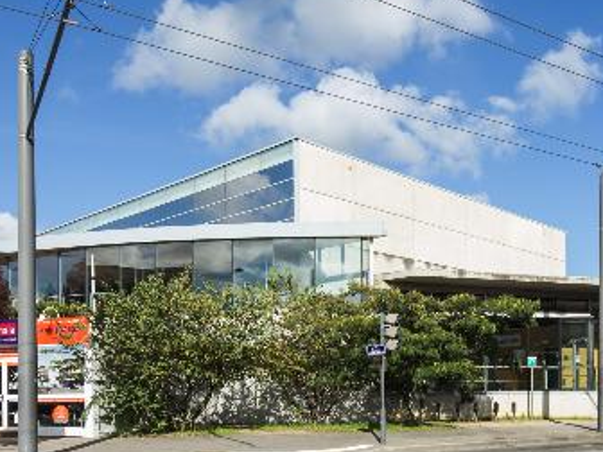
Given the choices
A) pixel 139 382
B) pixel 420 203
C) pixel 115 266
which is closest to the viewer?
pixel 139 382

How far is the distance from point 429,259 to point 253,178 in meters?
9.93

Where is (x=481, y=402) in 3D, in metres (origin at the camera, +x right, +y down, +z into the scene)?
(5.88, 5.77, 29.67)

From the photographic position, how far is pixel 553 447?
21578mm

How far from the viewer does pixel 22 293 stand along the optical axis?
61.2 feet

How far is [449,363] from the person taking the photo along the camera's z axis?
25.1 metres

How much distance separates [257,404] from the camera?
26875mm

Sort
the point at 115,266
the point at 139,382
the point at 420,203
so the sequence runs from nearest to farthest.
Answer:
the point at 139,382, the point at 115,266, the point at 420,203

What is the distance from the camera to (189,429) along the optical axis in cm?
2504

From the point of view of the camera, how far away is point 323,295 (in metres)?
26.7

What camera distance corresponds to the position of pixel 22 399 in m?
18.9

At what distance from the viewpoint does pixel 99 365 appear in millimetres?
24969

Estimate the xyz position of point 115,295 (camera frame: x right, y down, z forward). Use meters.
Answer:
(-4.77, 1.79, 25.04)

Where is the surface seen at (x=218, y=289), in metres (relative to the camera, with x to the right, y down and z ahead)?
(-2.34, 1.83, 27.24)

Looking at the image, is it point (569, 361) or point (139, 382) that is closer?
point (139, 382)

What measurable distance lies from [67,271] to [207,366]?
8393 mm

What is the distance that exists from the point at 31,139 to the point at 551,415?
802 inches

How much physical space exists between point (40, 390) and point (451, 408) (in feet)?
39.9

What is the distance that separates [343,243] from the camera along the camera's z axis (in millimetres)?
28762

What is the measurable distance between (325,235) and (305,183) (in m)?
12.2

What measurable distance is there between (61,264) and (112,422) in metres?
7.77

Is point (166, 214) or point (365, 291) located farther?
point (166, 214)
